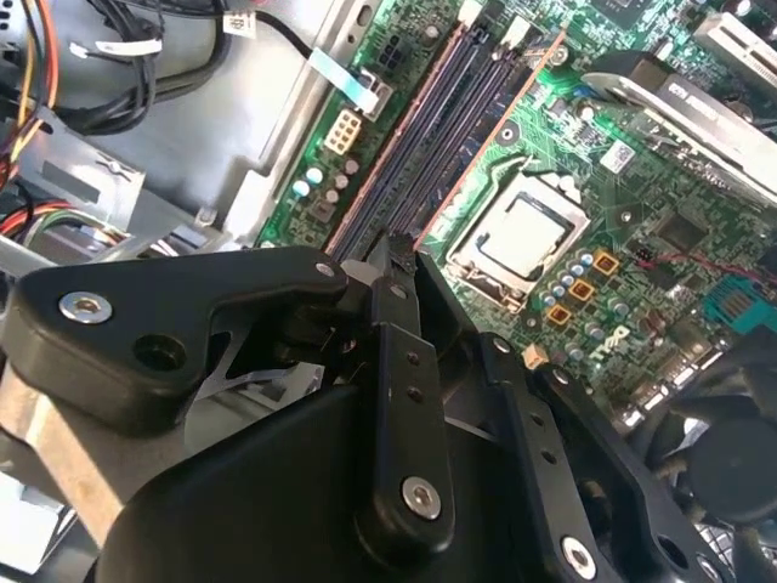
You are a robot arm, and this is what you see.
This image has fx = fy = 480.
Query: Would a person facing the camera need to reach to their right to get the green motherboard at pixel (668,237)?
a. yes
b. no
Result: b. no
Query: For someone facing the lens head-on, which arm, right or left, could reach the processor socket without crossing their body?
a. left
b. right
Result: a. left
